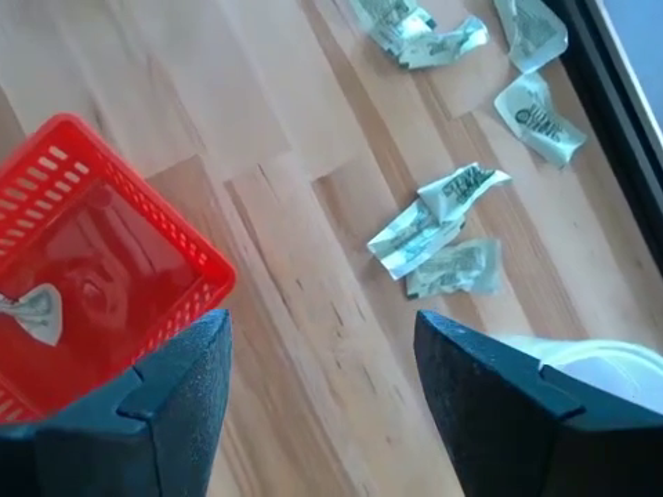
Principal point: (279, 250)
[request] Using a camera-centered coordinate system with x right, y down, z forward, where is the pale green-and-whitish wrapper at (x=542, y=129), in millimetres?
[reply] (162, -77, 285)
